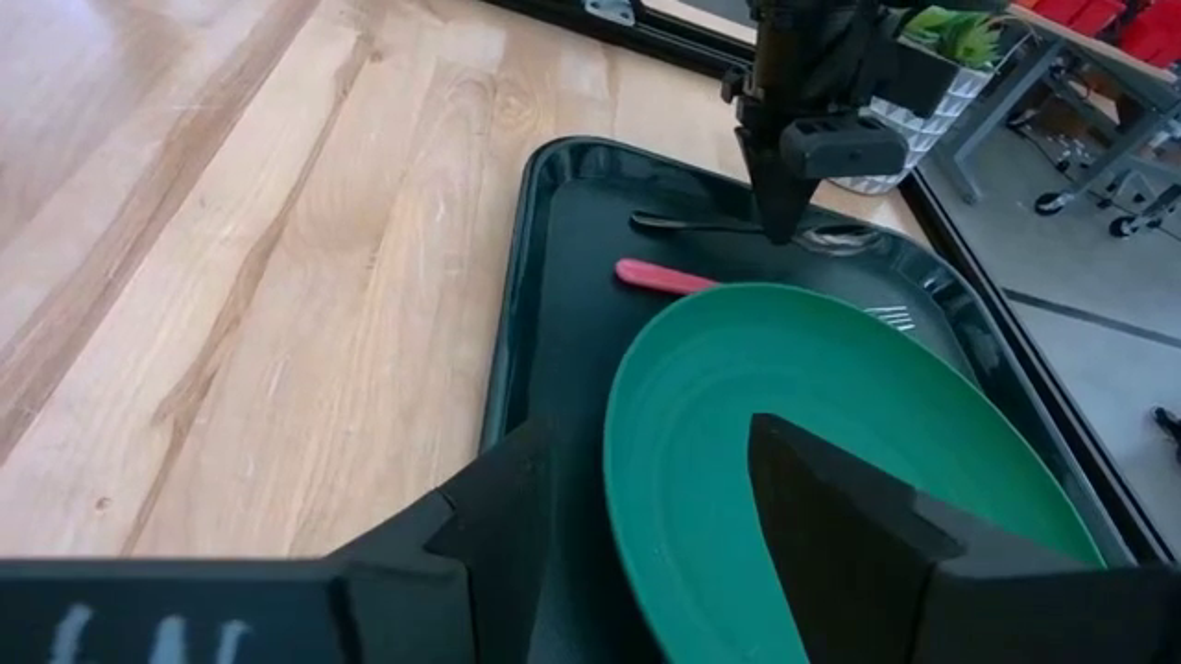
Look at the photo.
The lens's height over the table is 23 cm.
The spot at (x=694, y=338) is 3 cm above the table.
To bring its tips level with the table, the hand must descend 14 cm.
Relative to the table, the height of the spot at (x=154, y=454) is 0 cm.
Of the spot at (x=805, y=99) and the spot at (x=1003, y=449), the spot at (x=805, y=99) is higher.
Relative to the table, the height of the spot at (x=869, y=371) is 2 cm.
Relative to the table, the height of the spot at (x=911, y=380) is 3 cm.
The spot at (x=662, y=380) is 2 cm above the table.
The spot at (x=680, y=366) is 2 cm above the table.
